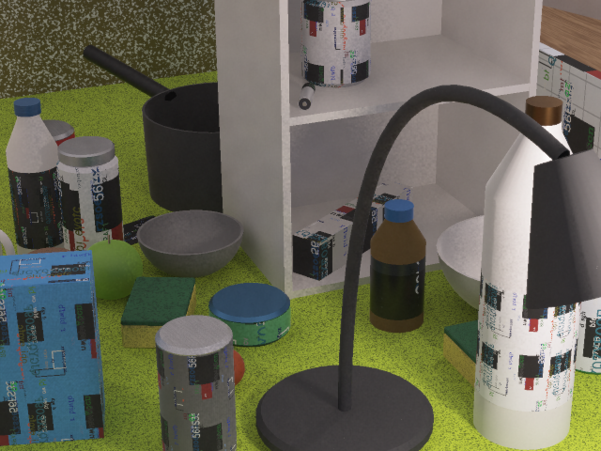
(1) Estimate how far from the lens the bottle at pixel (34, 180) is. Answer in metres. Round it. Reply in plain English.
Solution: It's roughly 1.4 meters from the lens.
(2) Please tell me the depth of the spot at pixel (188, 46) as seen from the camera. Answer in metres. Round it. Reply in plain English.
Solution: About 2.1 meters from the camera.
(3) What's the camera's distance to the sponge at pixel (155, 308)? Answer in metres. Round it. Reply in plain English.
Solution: Around 1.3 meters.
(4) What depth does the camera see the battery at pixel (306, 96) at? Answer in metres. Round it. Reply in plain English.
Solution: About 1.3 meters from the camera.
